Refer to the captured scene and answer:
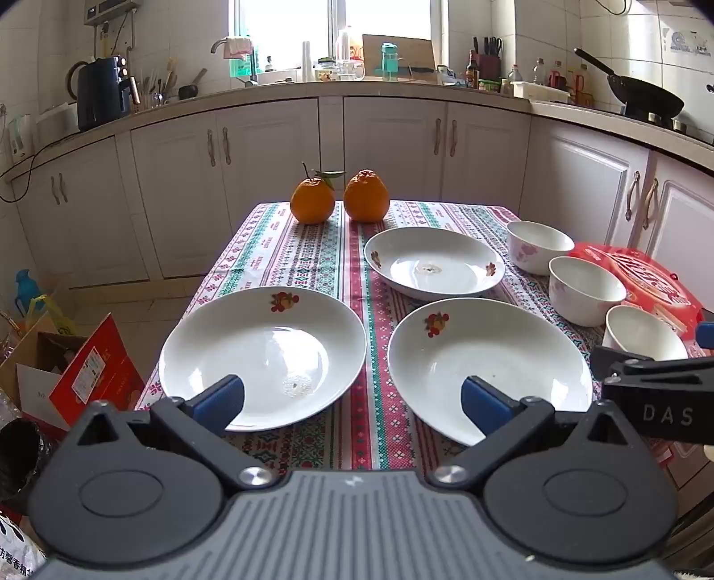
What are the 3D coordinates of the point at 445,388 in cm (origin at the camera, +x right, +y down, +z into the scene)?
(7.8, 7.6, 26.9)

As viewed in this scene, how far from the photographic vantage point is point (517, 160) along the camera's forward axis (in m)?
1.162

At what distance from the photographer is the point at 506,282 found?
41.9cm

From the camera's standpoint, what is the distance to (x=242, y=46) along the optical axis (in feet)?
3.554

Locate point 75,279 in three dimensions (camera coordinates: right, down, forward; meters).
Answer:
(-1.427, -0.105, 1.262)

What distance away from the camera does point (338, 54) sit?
1270 millimetres

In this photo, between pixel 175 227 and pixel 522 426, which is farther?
pixel 175 227

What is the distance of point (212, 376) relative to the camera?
27.4 centimetres

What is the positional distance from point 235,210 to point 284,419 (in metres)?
1.142

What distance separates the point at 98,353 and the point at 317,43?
1635 mm

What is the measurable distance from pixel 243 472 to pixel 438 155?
1.282m

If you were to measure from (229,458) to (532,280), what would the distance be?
1.479ft

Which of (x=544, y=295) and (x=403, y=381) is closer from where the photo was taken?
(x=403, y=381)

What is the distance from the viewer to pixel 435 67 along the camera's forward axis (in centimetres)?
131.4

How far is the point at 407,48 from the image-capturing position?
124.9 centimetres

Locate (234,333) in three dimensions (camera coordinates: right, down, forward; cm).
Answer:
(-12.0, 3.4, 32.0)

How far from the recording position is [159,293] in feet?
4.468

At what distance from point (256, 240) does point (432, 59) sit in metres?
1.432

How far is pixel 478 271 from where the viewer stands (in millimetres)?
423

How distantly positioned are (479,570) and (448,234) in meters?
0.476

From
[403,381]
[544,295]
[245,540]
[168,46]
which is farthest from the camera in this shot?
[168,46]

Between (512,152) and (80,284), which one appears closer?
(512,152)

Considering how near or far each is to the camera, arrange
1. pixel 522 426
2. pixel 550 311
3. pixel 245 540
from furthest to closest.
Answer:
pixel 550 311 → pixel 522 426 → pixel 245 540
